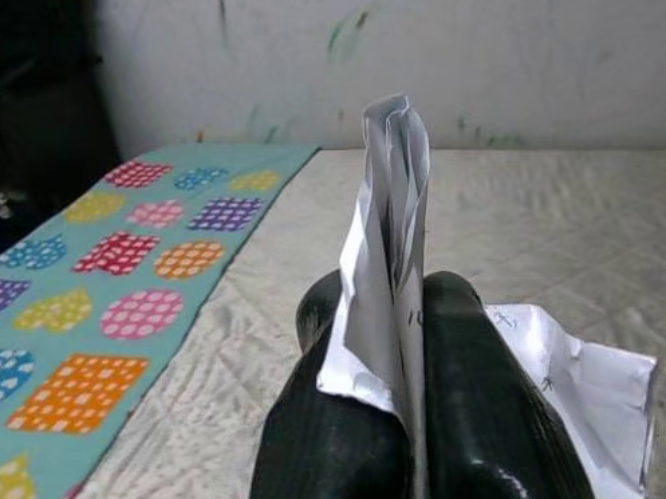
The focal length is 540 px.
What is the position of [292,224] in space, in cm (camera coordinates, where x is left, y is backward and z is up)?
(7.8, -107.3, 4.7)

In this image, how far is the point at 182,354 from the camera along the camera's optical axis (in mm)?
773

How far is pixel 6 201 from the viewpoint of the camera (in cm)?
133.3

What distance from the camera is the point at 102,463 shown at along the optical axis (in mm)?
621

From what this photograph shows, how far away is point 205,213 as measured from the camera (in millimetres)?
1139

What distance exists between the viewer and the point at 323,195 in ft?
3.855

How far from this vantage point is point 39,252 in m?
1.064

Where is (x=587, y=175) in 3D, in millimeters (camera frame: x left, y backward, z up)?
(-534, -1140, 155)

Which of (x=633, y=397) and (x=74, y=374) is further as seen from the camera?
(x=74, y=374)

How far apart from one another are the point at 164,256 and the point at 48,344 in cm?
25.2

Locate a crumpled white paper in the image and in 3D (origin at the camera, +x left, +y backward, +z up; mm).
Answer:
[389, 222], at (-9, -87, 4)

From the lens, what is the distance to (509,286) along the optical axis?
0.826m

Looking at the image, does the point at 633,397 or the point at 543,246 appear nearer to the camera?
the point at 633,397

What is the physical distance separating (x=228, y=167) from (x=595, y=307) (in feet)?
2.964

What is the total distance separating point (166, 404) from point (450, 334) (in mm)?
684

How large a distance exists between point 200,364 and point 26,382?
24.0 centimetres

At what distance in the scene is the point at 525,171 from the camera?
1186 mm

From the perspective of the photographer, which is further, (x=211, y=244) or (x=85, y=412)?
(x=211, y=244)
